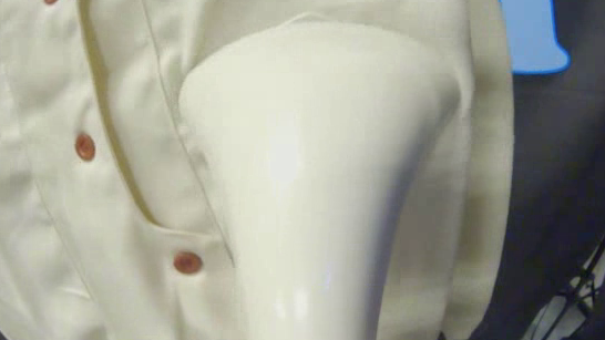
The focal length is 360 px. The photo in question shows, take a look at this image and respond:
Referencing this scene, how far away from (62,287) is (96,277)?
0.041 metres

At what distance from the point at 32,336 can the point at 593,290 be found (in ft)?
3.982

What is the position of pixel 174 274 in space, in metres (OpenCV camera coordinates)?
(-0.072, 0.063, 0.184)

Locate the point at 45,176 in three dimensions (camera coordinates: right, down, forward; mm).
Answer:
(-141, -4, 165)

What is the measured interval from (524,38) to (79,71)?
59.0 cm

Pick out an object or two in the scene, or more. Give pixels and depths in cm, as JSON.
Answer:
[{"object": "cream shirt", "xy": [45, 158], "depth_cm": 16.2}]

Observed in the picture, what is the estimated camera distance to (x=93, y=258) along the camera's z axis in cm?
18.1

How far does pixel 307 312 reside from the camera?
85 mm

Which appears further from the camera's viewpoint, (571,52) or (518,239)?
(518,239)

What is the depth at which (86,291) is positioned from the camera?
0.193m

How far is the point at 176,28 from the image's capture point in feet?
0.453

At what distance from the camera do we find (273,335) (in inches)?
3.43

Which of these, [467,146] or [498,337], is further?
[498,337]

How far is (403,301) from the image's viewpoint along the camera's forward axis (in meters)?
0.191

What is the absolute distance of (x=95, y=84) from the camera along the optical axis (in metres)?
0.151

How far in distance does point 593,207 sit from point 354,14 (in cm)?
79.4

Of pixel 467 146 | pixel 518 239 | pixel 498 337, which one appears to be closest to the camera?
pixel 467 146

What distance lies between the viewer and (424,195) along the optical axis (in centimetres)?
17.1
